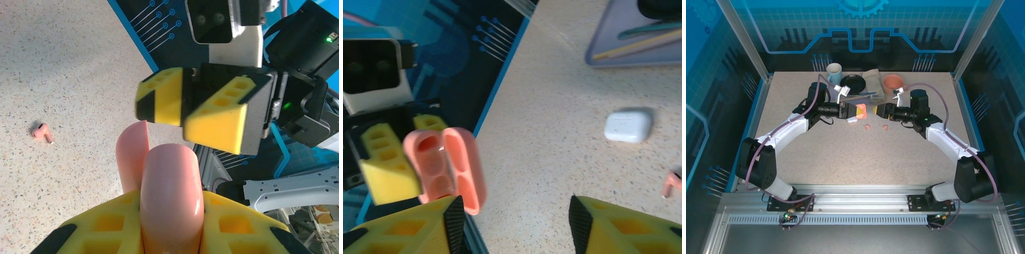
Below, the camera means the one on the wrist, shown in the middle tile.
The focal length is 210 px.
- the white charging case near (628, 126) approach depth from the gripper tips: 7.1 inches
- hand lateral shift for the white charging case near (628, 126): Right by 6.0 inches
